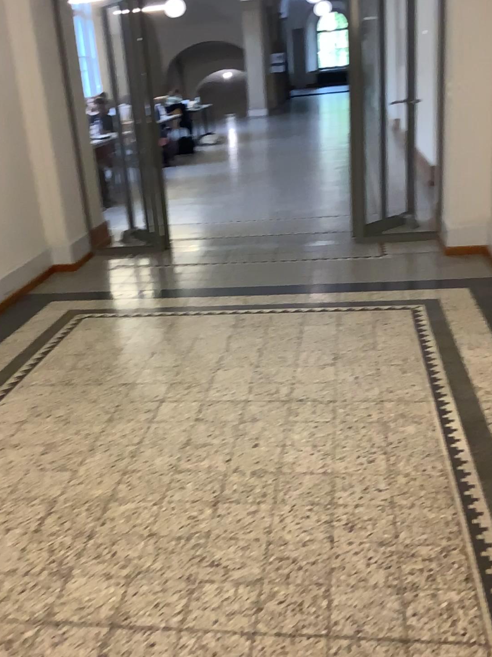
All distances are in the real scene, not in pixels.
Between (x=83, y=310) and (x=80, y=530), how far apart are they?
245cm

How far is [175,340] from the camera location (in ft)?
13.5

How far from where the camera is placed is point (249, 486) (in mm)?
2661

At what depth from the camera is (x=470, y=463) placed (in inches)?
106

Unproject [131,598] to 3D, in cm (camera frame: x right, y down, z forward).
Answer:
(-34, 79, 214)

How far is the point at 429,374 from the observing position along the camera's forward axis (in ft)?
11.3

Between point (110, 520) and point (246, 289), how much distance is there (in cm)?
257

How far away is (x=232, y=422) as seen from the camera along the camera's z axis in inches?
124

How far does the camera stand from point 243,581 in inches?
85.8

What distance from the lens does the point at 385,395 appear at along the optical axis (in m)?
3.28

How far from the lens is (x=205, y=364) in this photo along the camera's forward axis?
12.3 ft

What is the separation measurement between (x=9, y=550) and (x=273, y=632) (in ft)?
3.13

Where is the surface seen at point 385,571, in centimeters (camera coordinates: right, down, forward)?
(41, 72, 218)

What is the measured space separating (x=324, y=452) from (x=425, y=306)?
5.75 ft

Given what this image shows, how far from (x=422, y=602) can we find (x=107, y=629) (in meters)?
0.88

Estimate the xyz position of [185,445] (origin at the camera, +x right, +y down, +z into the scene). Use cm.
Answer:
(-25, 48, 297)

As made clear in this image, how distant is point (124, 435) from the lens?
3.10m
